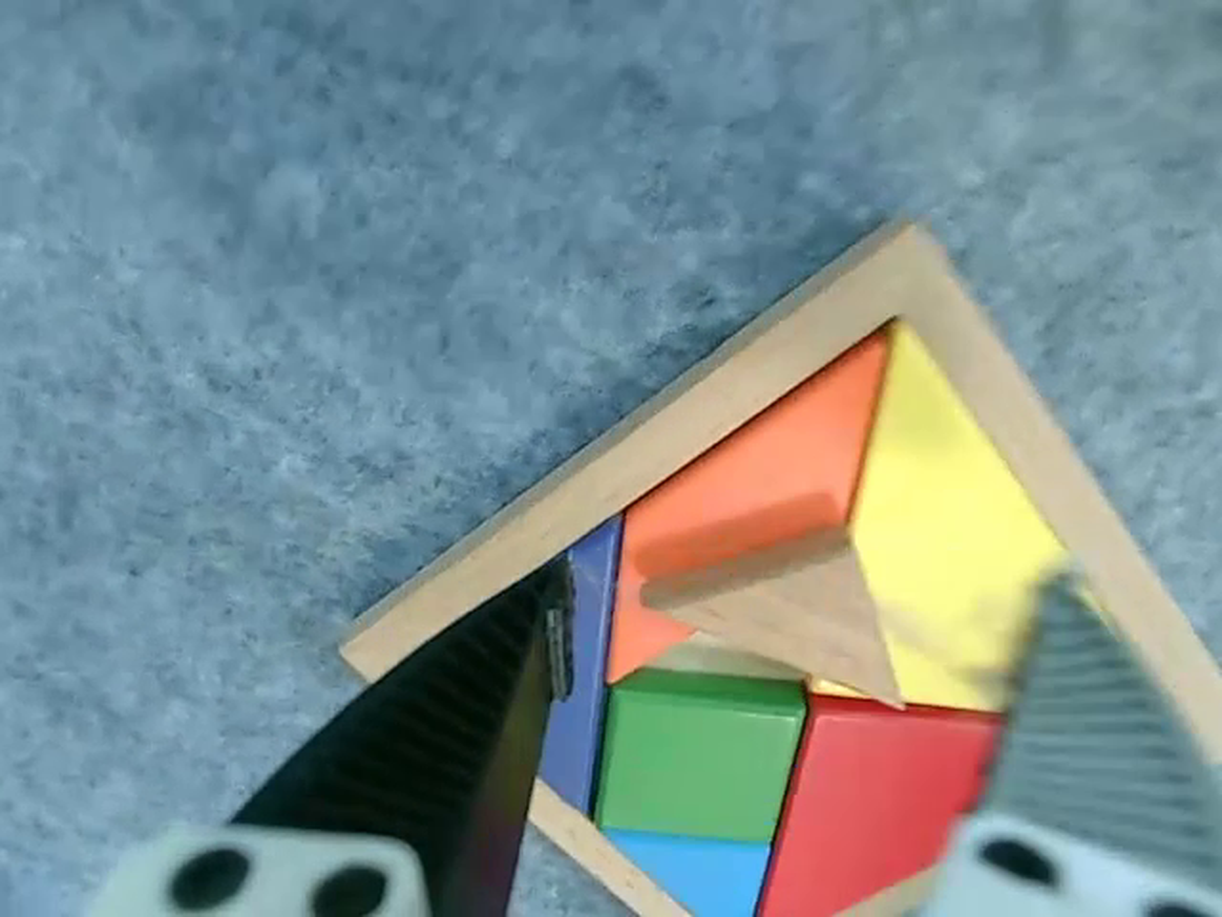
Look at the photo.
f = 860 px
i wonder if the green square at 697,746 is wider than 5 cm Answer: nope
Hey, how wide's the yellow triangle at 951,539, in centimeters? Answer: 2.8 cm
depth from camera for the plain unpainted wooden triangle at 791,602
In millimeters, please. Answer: 141 mm
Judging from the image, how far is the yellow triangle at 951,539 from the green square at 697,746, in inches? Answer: 2.3 in
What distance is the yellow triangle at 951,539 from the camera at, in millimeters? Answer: 142 mm
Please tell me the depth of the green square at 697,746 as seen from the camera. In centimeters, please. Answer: 16.0 cm
